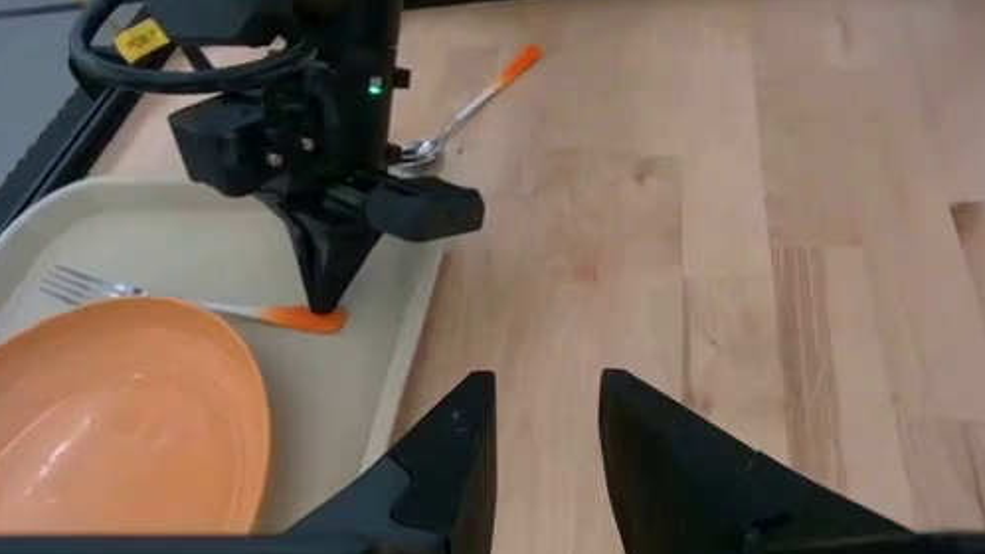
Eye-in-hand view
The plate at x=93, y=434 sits 369mm from the gripper's fingertips.
